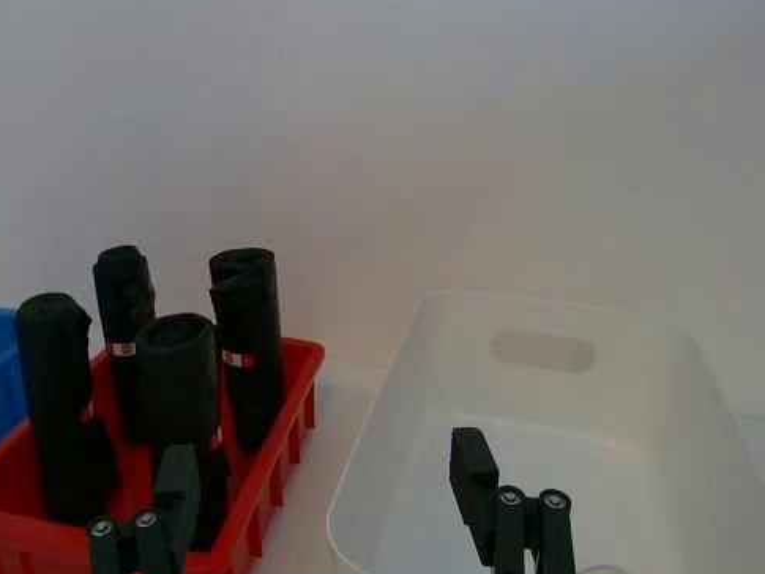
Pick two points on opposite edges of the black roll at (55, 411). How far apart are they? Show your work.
Actual size ≈ 3.6 cm
Opposite edges: (29, 416), (90, 405)
Apparent size = √((90 - 29)² + (416 - 405)²) = 62 px
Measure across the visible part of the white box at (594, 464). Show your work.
Actual size ≈ 17.9 cm
Opposite edges: (575, 559), (625, 313)
Apparent size = √((625 - 575)² + (559 - 313)²) = 251 px
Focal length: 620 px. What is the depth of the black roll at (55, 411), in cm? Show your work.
Distance = focal length · actual size / apparent size = 620 · 3.6 / 62 = 36.0 cm
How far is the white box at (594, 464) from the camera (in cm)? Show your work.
Distance = focal length · actual size / apparent size = 620 · 17.9 / 251 = 44.2 cm
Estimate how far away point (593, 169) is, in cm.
49.4
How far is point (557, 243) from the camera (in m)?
0.52
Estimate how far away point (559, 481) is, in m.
0.45
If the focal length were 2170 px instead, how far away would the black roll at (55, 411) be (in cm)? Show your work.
Distance = focal length · actual size / apparent size = 2170 · 3.6 / 62 = 126.0 cm
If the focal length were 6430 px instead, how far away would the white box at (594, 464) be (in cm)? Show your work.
Distance = focal length · actual size / apparent size = 6430 · 17.9 / 251 = 458.6 cm
